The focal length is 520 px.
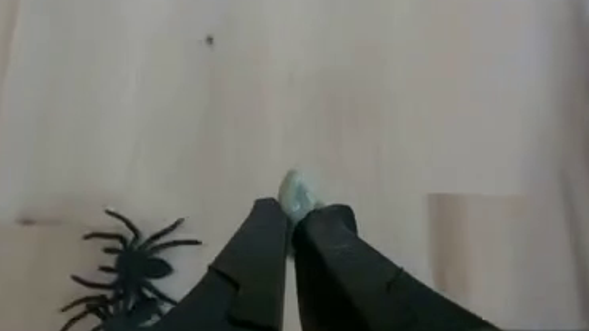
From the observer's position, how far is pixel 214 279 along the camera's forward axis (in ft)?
0.237

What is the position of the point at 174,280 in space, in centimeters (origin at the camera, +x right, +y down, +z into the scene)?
(-3.4, 3.2, 14.4)

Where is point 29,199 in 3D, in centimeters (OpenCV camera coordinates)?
(-7.7, 1.0, 14.4)

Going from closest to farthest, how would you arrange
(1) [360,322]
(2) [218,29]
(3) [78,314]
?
(1) [360,322]
(3) [78,314]
(2) [218,29]

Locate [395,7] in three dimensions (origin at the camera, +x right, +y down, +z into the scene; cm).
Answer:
(3.4, -5.3, 17.5)

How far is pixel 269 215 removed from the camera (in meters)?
0.101

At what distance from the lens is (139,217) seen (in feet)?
0.484

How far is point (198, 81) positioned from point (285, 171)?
0.128ft

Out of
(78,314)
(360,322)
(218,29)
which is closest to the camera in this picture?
(360,322)

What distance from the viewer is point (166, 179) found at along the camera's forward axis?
0.151m

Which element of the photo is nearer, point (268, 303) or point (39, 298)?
point (268, 303)

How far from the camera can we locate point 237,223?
0.151m

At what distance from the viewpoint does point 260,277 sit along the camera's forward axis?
73 mm

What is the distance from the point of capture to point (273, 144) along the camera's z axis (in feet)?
0.519

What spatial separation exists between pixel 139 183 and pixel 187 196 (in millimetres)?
15

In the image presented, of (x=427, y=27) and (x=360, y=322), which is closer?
(x=360, y=322)

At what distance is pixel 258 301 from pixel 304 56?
113 mm

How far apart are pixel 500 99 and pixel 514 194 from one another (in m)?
0.031

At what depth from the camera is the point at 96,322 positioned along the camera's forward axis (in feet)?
0.454

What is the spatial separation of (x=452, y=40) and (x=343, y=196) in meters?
0.066

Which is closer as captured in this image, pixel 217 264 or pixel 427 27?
pixel 217 264

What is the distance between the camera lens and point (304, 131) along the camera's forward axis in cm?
16.0

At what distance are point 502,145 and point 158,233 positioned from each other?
0.358ft
